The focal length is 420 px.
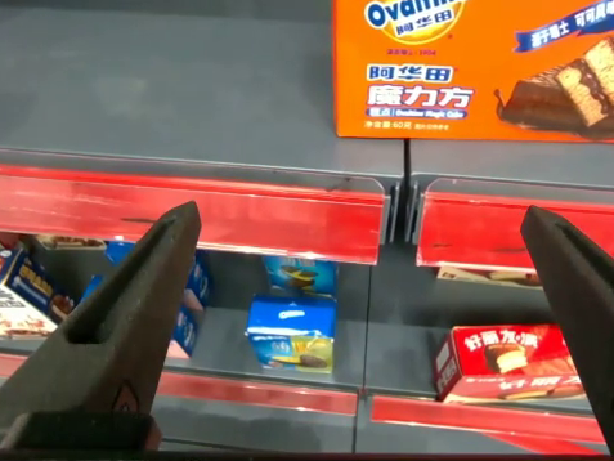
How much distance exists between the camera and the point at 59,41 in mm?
284

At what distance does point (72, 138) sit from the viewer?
0.776ft

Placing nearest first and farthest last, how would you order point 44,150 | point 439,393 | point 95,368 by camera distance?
point 95,368 → point 44,150 → point 439,393

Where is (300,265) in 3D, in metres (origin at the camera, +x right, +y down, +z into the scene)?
(-0.008, 0.047, 0.558)

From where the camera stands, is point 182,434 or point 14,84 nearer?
point 14,84

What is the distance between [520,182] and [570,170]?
0.027 metres

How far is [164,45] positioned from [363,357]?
443mm

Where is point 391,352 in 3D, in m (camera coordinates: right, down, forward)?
(0.115, 0.165, 0.563)

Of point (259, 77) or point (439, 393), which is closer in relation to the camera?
point (259, 77)

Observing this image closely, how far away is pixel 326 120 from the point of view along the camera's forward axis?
0.754 feet

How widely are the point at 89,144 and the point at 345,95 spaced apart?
141 millimetres

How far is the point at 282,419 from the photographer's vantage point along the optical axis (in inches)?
22.14

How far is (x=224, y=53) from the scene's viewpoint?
0.869 ft

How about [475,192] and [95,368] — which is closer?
[95,368]

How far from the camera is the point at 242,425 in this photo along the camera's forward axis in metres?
0.567

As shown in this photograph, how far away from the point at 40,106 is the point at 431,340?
50.4cm

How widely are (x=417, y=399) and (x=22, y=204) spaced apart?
476mm

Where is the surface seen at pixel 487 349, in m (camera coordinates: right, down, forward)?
(0.197, 0.130, 0.447)

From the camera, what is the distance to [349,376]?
552mm

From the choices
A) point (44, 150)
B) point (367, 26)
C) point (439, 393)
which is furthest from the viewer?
point (439, 393)

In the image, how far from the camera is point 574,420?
50.0cm

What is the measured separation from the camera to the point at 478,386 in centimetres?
46.2

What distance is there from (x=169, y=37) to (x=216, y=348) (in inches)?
16.45
